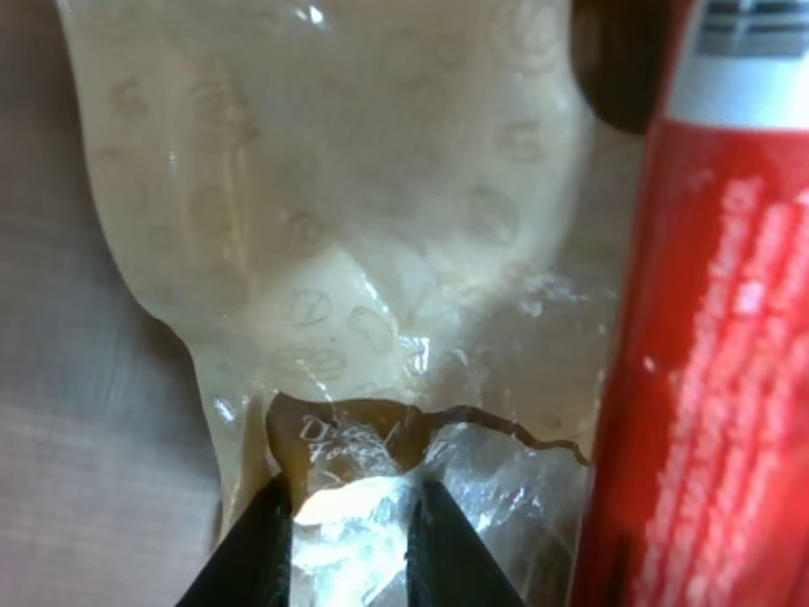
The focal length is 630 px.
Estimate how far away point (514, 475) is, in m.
0.09
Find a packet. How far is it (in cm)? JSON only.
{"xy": [362, 202], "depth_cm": 7.0}
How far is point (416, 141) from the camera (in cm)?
6.7
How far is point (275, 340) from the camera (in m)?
0.08
